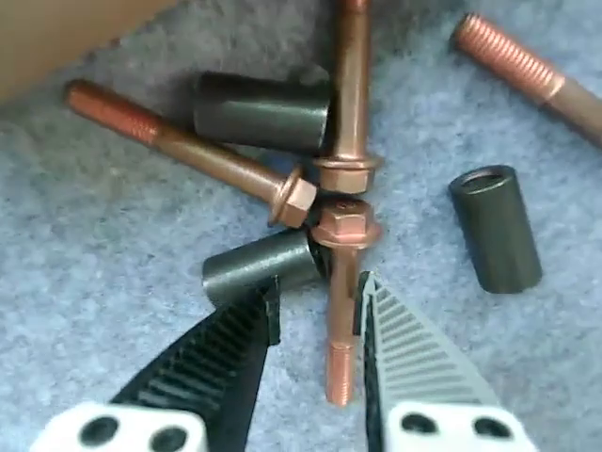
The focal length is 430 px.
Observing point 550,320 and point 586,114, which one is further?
point 550,320

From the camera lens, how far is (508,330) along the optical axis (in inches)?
5.45

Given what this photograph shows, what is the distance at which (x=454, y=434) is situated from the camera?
64 millimetres

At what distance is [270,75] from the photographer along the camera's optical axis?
0.108m

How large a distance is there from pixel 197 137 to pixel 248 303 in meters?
0.045

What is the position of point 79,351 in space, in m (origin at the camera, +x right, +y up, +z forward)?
(-0.071, -0.044, 0.142)

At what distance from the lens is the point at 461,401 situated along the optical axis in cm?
7.1

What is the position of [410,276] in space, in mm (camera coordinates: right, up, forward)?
(36, -17, 131)

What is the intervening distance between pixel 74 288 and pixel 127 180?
41mm

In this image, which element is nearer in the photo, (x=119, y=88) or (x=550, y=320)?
(x=119, y=88)

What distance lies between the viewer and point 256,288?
11.7 centimetres

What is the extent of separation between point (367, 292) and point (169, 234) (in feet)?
0.197

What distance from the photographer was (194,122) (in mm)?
110

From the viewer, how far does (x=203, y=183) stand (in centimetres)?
12.0

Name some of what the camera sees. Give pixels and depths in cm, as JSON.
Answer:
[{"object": "copper bolt", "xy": [338, 311], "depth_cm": 12.4}]

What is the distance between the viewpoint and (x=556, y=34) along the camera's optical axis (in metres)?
0.106
